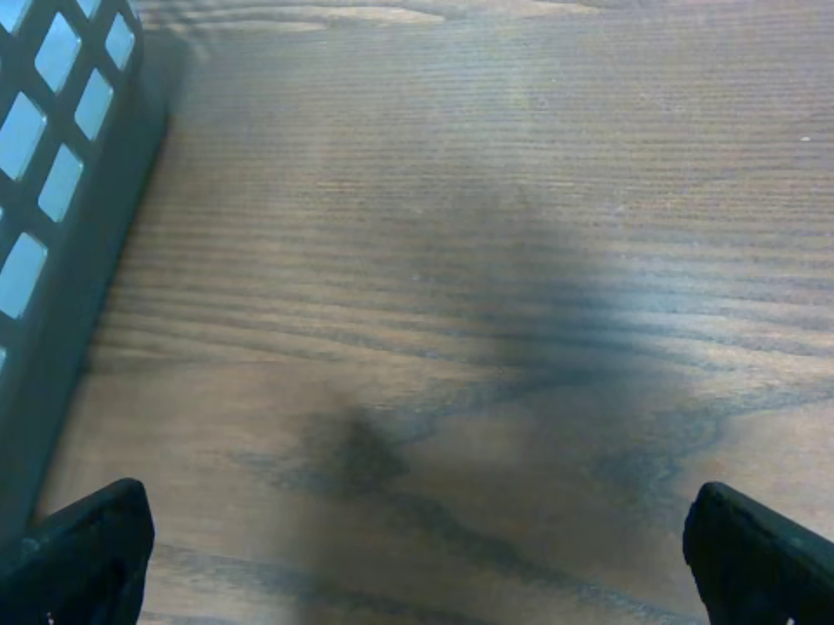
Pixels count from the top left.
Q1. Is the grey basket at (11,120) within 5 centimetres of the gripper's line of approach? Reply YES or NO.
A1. NO.

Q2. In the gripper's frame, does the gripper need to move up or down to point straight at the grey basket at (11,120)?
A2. Up.

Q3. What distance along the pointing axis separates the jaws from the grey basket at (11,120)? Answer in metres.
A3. ~0.101 metres.

